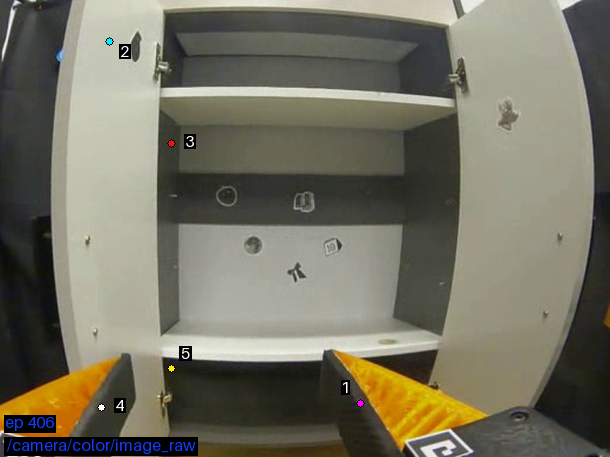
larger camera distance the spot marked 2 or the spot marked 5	spot marked 5
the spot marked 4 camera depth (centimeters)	10.2
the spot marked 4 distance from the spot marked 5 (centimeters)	54.6
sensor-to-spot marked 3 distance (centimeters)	62.1
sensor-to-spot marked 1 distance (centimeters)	11.6
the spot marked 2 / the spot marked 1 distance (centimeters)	36.7
